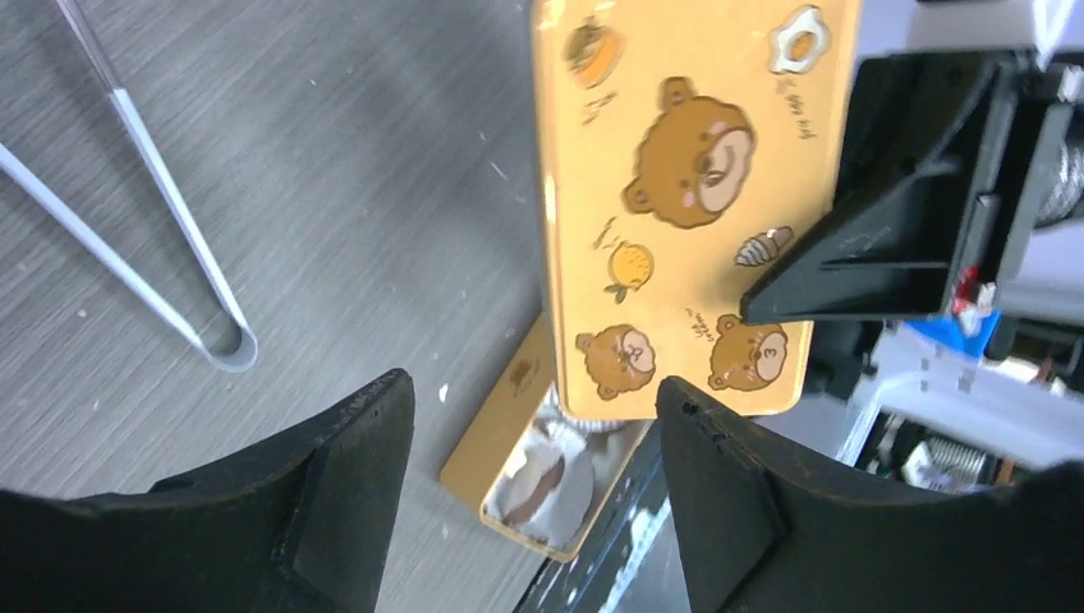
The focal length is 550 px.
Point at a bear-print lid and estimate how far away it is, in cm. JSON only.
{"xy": [690, 92], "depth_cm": 19.9}
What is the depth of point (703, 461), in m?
0.102
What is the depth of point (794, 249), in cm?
22.2
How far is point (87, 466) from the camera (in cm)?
25.1
